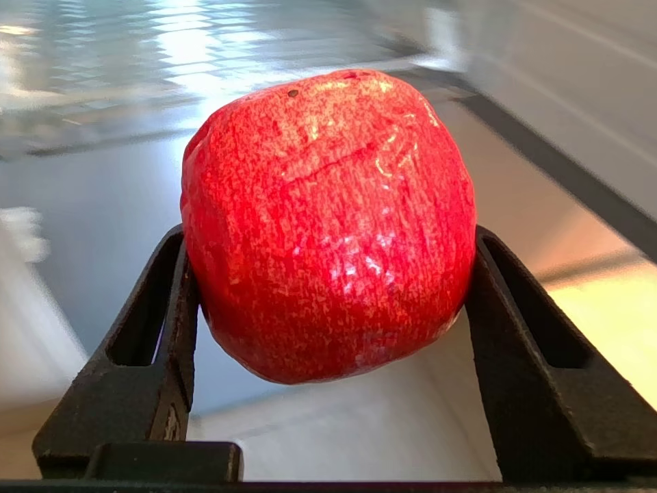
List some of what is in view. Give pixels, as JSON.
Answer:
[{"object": "apple", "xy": [326, 225]}]

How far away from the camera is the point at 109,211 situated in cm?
54.9

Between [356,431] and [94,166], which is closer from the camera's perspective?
[94,166]

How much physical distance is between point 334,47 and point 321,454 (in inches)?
32.52

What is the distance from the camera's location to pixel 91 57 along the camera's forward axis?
19.66 inches

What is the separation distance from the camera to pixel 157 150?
52.0 centimetres

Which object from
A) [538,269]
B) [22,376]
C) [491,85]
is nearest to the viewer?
[491,85]

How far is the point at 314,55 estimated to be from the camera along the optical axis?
57.0 centimetres

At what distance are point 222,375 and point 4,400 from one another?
17.42 inches

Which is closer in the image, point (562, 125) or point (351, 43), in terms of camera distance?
point (562, 125)

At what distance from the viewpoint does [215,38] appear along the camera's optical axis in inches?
21.27

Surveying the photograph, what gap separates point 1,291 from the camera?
66.2 cm

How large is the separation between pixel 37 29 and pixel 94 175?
0.596 ft

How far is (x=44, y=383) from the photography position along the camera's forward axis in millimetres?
846

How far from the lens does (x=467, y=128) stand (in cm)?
72.7

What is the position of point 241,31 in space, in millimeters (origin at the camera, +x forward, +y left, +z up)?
(550, 113, 274)

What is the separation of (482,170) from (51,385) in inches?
37.72

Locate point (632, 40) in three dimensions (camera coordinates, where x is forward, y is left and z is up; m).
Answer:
(0.328, -0.215, 0.147)
